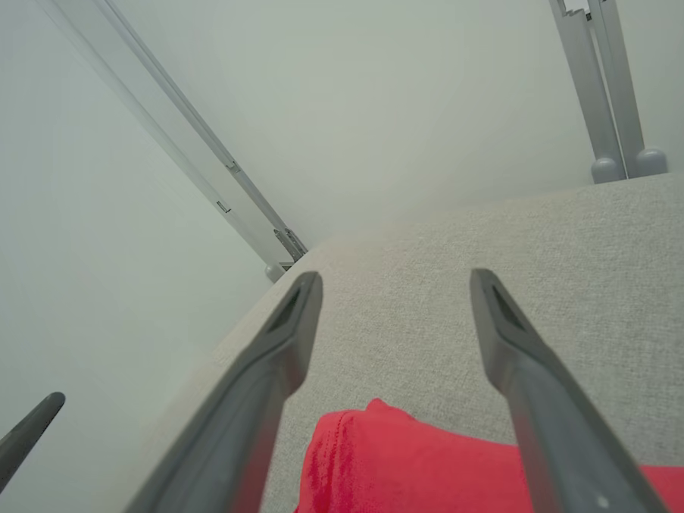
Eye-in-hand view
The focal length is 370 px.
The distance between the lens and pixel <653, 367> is 184 millimetres.
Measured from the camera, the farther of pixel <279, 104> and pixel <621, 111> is pixel <279, 104>.
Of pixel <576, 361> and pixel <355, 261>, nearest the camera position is pixel <576, 361>.
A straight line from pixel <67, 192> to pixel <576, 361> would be 909 millimetres long.
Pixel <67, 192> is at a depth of 783 millimetres.
